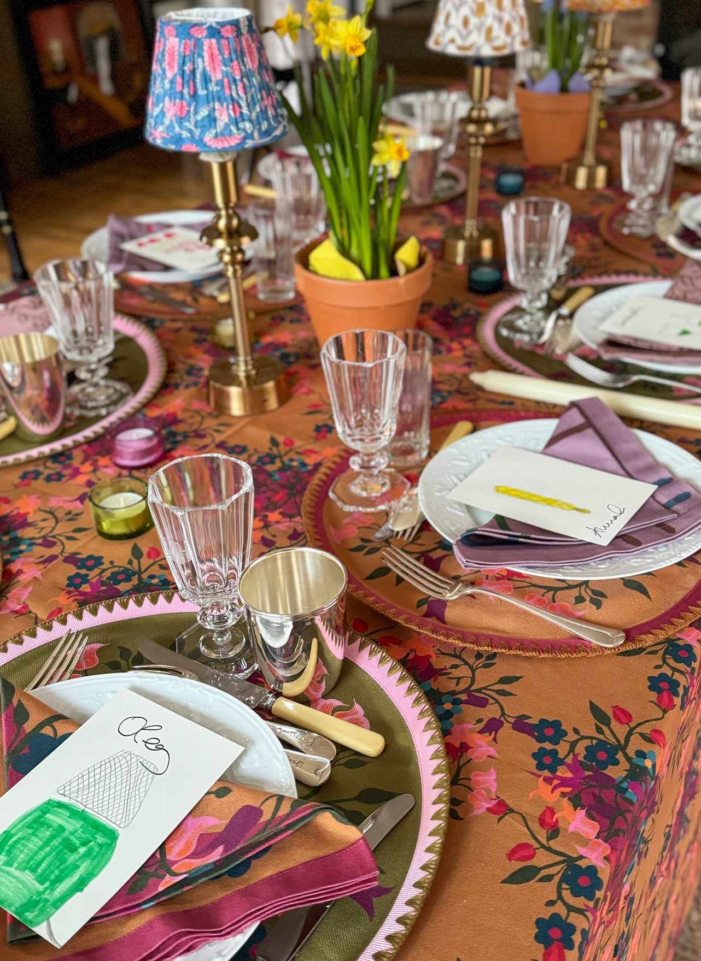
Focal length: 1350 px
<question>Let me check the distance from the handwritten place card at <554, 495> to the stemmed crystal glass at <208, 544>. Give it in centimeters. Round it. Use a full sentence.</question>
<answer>The real-world distance between the handwritten place card at <554, 495> and the stemmed crystal glass at <208, 544> is approximately 29 centimeters.</answer>
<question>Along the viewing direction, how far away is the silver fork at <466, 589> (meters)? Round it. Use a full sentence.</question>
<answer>The silver fork at <466, 589> has a depth from the camera of 0.99 meters.</answer>
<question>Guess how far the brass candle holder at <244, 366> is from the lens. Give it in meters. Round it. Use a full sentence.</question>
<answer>The brass candle holder at <244, 366> sits 1.29 meters from the camera.</answer>
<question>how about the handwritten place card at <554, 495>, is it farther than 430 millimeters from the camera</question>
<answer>Yes.</answer>
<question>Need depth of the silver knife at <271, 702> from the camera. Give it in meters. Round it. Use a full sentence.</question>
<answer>The silver knife at <271, 702> lies at roughly 0.91 meters from the camera.</answer>
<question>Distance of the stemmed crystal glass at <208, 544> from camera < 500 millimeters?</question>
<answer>No.</answer>
